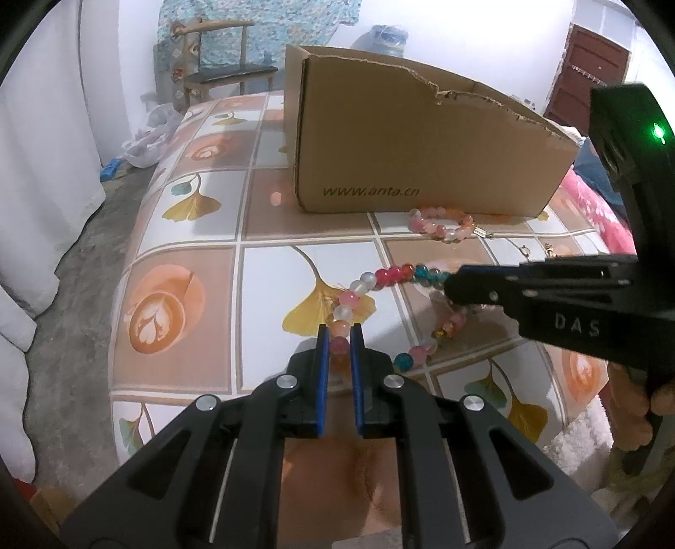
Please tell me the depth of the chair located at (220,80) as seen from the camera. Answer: 819 mm
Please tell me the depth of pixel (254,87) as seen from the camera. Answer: 1262 mm
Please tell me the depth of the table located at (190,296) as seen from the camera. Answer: 134 mm
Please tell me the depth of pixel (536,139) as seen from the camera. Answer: 151 mm
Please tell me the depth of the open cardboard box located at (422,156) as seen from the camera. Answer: 160 mm
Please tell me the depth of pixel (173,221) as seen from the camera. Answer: 170 mm
